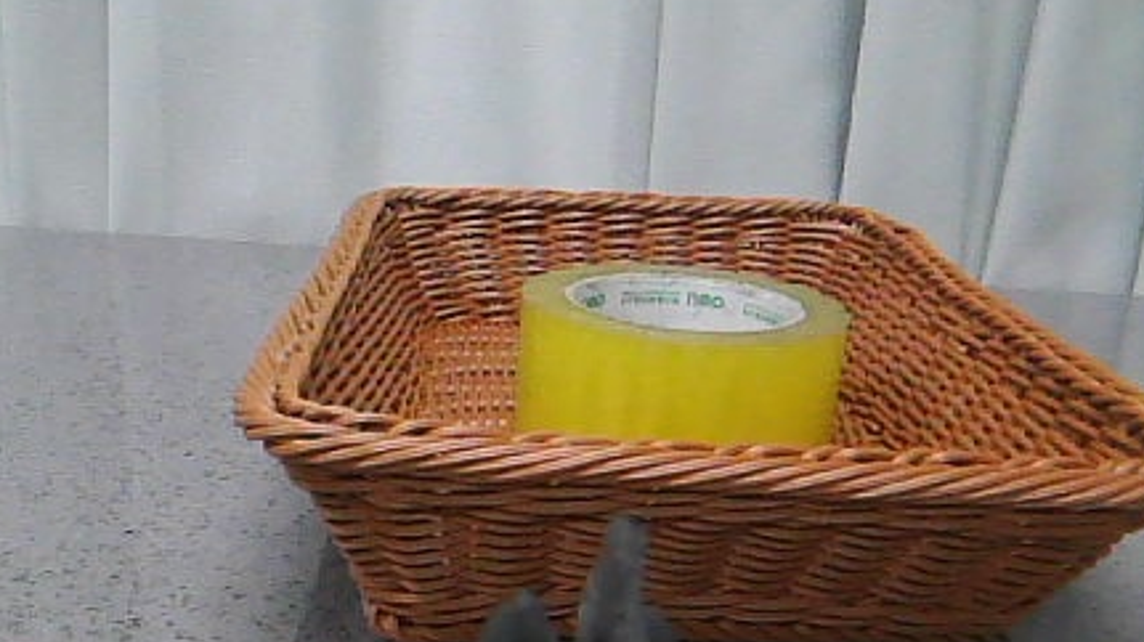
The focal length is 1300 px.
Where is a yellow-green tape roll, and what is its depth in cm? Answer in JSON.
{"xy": [635, 348], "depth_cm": 39.4}
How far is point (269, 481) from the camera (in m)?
0.433
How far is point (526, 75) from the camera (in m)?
0.753
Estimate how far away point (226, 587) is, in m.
0.361
